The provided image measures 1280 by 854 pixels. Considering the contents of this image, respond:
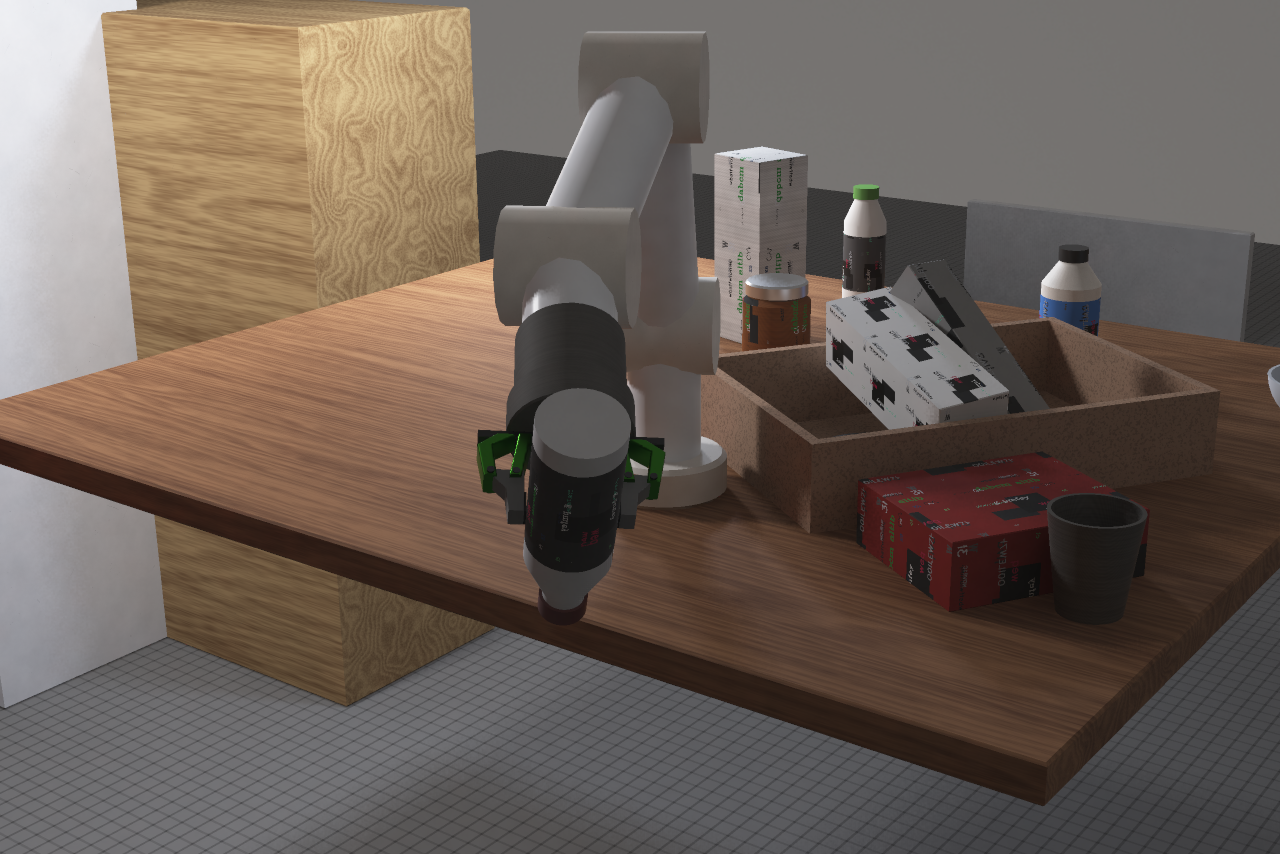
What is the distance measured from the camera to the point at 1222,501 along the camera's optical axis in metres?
1.44

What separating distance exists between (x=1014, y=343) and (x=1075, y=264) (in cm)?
14.3

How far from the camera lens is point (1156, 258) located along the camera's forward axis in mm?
4721

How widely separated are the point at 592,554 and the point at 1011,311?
3.749 feet

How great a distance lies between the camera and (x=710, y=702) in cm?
282.6

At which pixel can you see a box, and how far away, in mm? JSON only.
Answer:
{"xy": [757, 223], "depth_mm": 1842}

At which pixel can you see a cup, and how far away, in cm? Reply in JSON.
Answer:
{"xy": [1093, 554], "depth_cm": 119.5}

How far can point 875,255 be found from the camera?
6.703ft

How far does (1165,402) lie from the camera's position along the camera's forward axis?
146.4 cm

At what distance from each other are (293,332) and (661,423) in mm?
684

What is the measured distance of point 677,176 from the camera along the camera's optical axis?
1.30m

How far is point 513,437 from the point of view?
1042mm

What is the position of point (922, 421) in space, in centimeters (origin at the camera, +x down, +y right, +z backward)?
(-0.5, 23.3, -144.1)

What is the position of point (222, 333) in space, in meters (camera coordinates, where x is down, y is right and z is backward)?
(-0.148, -0.660, -2.758)

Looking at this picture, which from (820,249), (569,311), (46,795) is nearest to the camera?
(569,311)

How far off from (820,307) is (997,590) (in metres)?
0.84

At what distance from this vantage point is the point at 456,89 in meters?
2.76

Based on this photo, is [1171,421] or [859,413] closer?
[1171,421]

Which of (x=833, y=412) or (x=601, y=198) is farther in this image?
(x=833, y=412)
